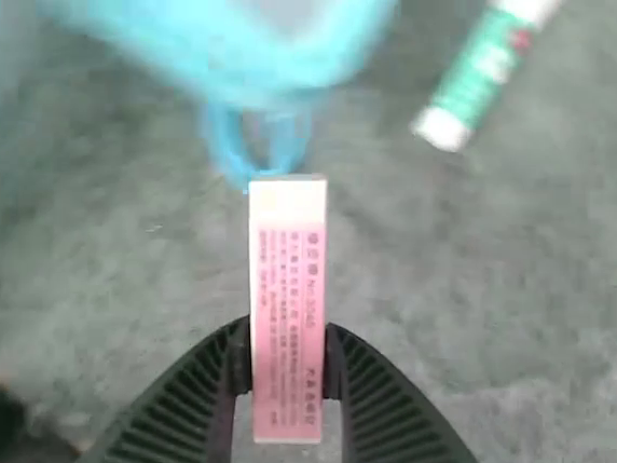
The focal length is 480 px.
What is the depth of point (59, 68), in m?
0.214
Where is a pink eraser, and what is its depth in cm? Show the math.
Position in the image: (288, 280)
Edges: (288, 176), (288, 443)
Size in the image = 443 − 176 = 267 px
Physical size ≈ 6.7 cm
Distance = focal length × physical size / size in the image = 480 × 6.7 / 267 = 12.0 cm
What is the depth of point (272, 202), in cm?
11.2
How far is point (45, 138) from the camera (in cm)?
22.2
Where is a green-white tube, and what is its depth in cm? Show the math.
Position in the image: (485, 69)
Edges: (461, 49), (507, 80)
Size in the image = √((507 − 461)² + (80 − 49)²) = 55 px
Physical size ≈ 2.6 cm
Distance = focal length × physical size / size in the image = 480 × 2.6 / 55 = 22.7 cm
